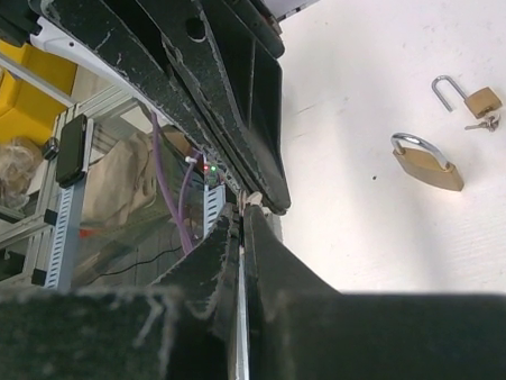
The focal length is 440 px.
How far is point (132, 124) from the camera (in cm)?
106.1
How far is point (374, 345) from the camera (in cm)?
3.2
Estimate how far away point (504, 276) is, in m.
0.410
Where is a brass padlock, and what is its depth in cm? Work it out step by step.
Position in the image: (426, 163)
Opposite edges: (392, 145), (463, 180)
Size in pixels = √((463 - 392)² + (180 - 145)²) = 79 px
Actual size ≈ 8.1 cm
Depth = focal length × actual size / size in pixels = 440 × 8.1 / 79 = 45.1 cm
